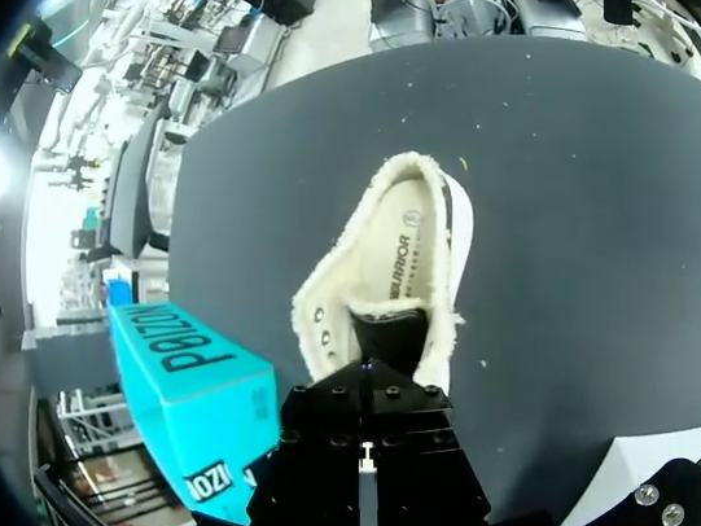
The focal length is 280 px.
(1) Along the viewing direction, how far away is pixel (538,298) (centimeters)? Tell me briefly.
Solution: About 17.0 centimeters from the camera.
(2) What's the camera depth reading for pixel (333,213) (centimeters)? Tell me briefly.
Solution: The camera is 27.3 centimeters from pixel (333,213).
(3) Given pixel (542,358) and pixel (471,429), return the one farther from the camera. Tell me briefly.
Solution: Pixel (471,429) is the more distant one.
(4) Work out how far pixel (252,327) is from the camera's viewpoint. Use centimeters. Tell me briefly.
Solution: That's 34.7 centimeters.
(5) distance from camera to pixel (377,286) (centimeters)? Tell me briefly.
Solution: 21.5 centimeters or so.
(6) Could you work out the distance between pixel (252,327) and pixel (471,429) (centimeters)? Tell me briefly.
Solution: About 29.1 centimeters apart.
(7) Is pixel (413,264) less than 40 centimeters away from where the picture was taken? (Y/N)
Solution: Y
